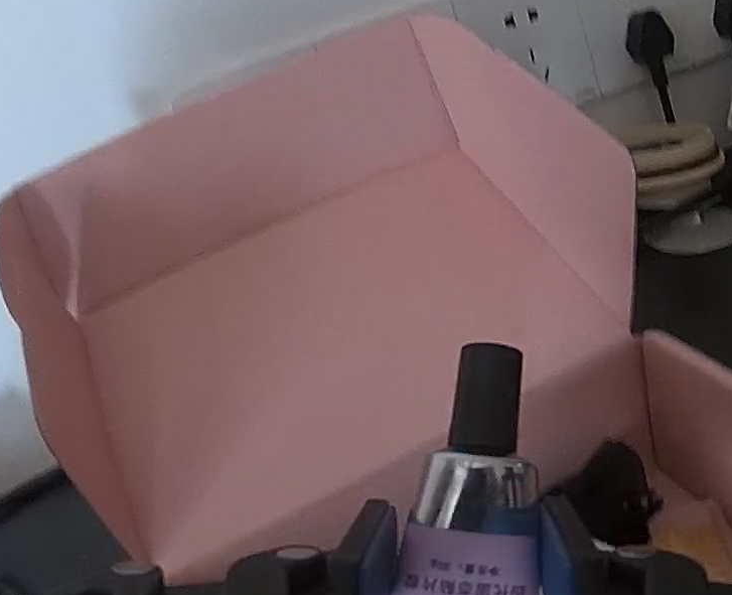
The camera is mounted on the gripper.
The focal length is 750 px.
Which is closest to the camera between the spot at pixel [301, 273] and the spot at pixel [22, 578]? spot at pixel [301, 273]
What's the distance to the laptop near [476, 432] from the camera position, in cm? No laptop in this image.
